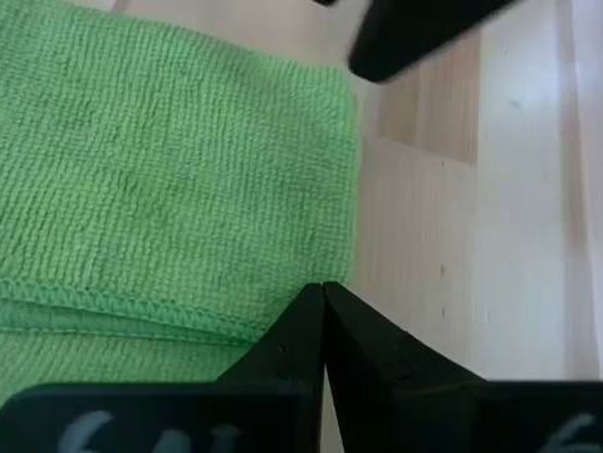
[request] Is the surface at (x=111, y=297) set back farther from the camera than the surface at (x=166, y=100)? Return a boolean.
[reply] false
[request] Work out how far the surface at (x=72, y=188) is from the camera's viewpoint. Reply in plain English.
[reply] The surface at (x=72, y=188) appears at a camera distance of 101 millimeters.
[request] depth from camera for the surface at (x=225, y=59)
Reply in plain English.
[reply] From the viewpoint of this photo, the surface at (x=225, y=59) is 123 millimeters away.
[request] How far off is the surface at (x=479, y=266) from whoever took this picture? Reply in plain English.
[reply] As far as I can tell, the surface at (x=479, y=266) is 124 millimeters from the camera.
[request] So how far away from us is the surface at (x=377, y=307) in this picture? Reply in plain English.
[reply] The surface at (x=377, y=307) appears at a camera distance of 112 millimeters.
